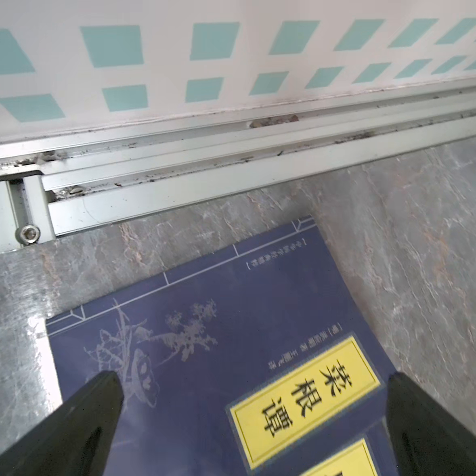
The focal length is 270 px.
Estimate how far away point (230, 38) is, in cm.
17.7
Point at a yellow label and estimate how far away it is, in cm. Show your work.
Location: (303, 399)
Edges: (239, 439), (367, 361)
Size in pixels = sqrt((367 - 239)^2 + (439 - 361)^2) = 150 px
True size ≈ 9.2 cm
Depth = focal length * true size / size in pixels = 270 * 9.2 / 150 = 16.6 cm
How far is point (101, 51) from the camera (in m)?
0.157
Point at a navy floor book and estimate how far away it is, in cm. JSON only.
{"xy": [242, 349], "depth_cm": 17.0}
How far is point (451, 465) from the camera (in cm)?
6.4
